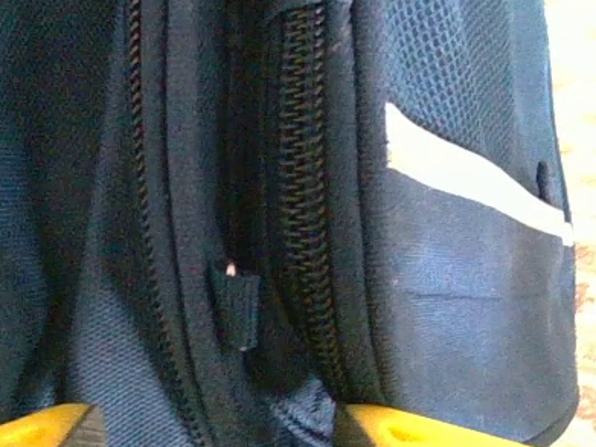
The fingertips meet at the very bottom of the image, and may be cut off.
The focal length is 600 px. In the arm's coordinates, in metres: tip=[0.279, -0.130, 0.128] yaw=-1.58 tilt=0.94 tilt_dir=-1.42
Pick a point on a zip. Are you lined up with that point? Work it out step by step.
Zip: at (301, 197)
Where the gripper would land, going straight down: (206, 419)
Error right in the image ≈ 0.015 m
Error up in the image ≈ 0.035 m
Image right, in the arm's axes = (cos(yaw), sin(yaw)) = (cos(-1.58), sin(-1.58)) = (-0.009, -1.000)
Image up, in the arm's axes = (-sin(yaw), cos(yaw)) = (1.000, -0.009)
Move = error right · image right + error up · image up = 0.015 · (-0.009, -1.000) + 0.035 · (1.000, -0.009) = (0.035, -0.015) m
Goal = tip + move = (0.279, -0.130) + (0.035, -0.015) = (0.314, -0.145) m
Distance to move = √(0.035² + (-0.015)²) = 0.038 m
Lined up (within 0.02 m)? 0.038 ≥ 0.02, so no
